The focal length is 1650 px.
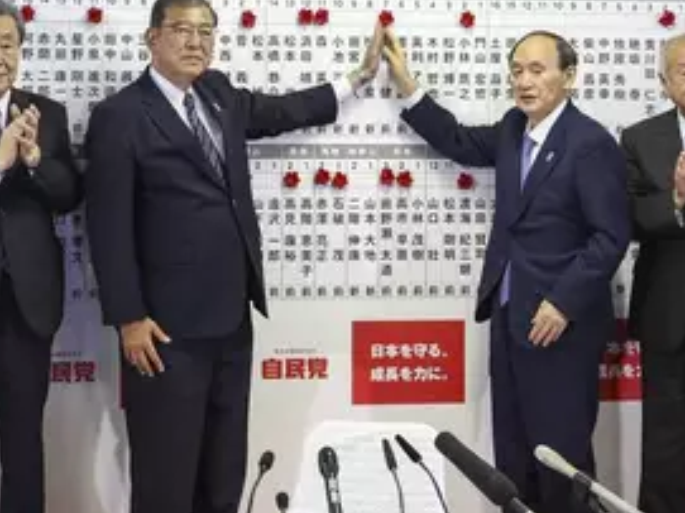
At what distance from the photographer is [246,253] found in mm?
4628

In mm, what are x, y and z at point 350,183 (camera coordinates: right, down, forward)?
(23, -226, 5075)

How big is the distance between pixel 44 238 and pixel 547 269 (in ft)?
4.57

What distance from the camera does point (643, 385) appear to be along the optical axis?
15.7ft

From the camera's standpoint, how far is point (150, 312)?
15.0ft

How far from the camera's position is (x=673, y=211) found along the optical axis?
14.9 feet

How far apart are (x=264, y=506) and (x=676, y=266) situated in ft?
4.83

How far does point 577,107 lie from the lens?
5061mm

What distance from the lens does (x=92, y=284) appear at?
4928 millimetres

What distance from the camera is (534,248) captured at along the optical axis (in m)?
4.65

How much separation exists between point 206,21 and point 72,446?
136 cm

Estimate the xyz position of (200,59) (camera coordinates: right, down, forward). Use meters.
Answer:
(-0.39, -0.55, 4.57)

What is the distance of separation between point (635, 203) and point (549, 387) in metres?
0.57

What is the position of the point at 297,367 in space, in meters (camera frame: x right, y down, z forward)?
(-0.14, 0.34, 5.07)

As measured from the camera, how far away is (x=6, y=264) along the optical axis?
4.39m

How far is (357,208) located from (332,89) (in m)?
0.38

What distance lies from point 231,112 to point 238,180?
21 cm

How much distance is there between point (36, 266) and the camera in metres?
4.42
